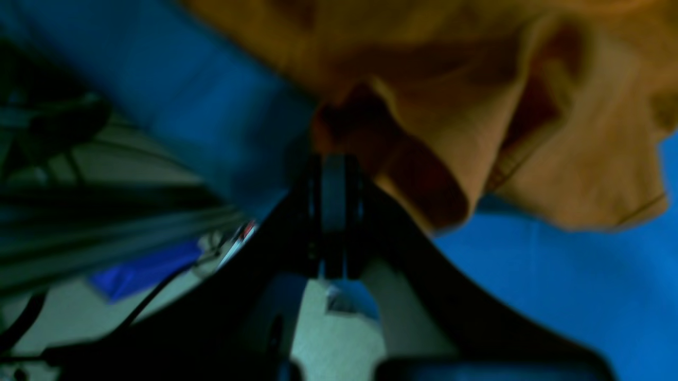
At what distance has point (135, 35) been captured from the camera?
201 mm

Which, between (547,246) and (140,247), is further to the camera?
(140,247)

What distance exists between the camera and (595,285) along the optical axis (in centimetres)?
18.3

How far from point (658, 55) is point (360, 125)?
7.54 inches

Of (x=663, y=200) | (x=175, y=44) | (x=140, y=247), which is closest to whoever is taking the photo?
(x=663, y=200)

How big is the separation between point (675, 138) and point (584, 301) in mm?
119

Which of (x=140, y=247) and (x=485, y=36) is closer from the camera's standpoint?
(x=485, y=36)

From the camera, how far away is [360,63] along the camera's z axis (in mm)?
190

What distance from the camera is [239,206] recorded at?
0.20 metres

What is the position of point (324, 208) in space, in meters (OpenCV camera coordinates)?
(-0.005, 0.006, 0.095)

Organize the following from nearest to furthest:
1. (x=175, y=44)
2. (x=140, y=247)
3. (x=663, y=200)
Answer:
(x=663, y=200)
(x=175, y=44)
(x=140, y=247)

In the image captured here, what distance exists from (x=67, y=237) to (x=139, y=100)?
0.10 metres

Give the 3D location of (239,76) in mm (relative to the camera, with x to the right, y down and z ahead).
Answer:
(-68, -78, 197)

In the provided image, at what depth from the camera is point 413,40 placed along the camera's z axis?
0.18 m

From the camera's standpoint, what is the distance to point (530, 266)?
0.610 ft

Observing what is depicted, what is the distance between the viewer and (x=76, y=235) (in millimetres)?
198

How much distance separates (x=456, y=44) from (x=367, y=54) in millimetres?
55

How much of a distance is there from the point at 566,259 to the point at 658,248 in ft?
0.19

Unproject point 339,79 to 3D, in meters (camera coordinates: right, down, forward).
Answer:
(0.000, -0.073, 0.191)

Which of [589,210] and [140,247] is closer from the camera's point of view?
[589,210]

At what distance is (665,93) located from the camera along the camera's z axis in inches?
7.07

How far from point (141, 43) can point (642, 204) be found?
0.33 m

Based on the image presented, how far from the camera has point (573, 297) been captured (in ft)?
0.60
